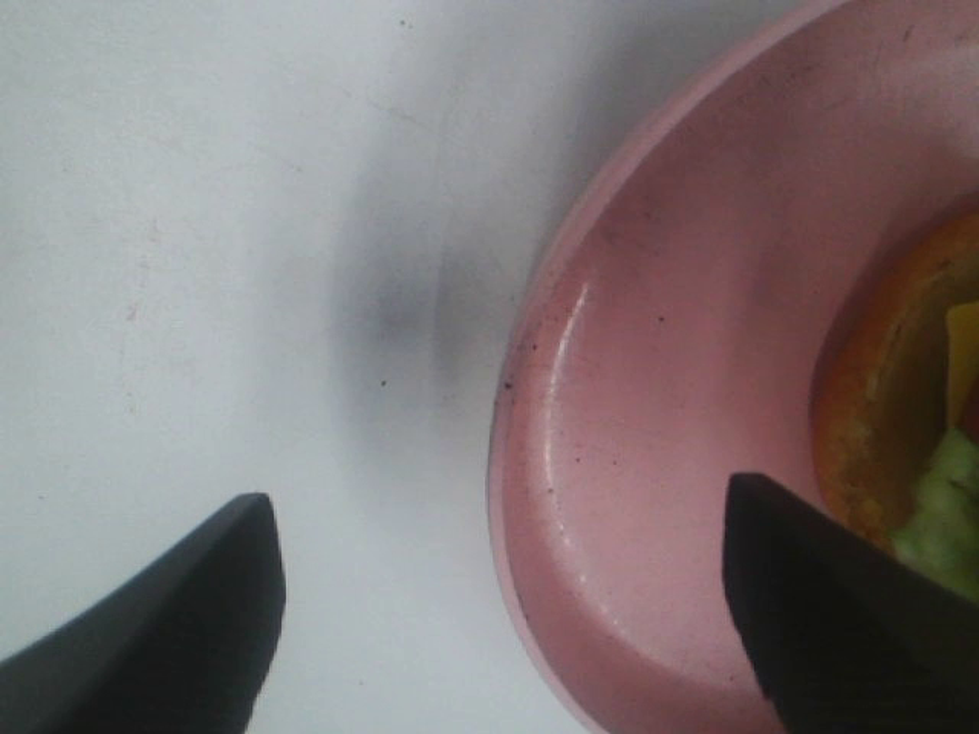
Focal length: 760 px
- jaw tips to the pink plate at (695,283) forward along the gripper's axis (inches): 2.0
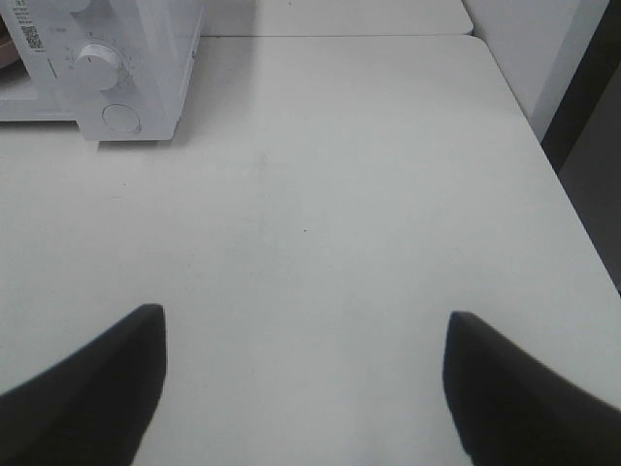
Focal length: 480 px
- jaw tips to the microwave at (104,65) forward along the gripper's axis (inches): 13.5
